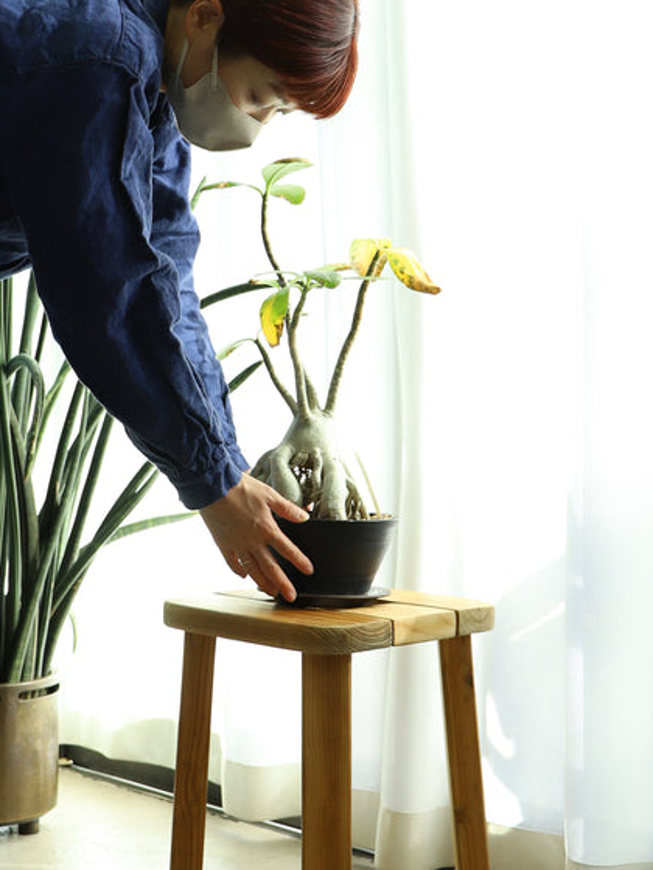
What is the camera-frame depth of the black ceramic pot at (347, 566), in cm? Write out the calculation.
Opposite edges: (285, 527), (395, 527)
Real size parallel to the image plane: about 12.5 cm
Apparent size = 395 - 285 = 110 px
Focal length: about 1580 px
Distance from the camera = focal length * real size / apparent size = 1580 * 12.5 / 110 = 179.5 cm
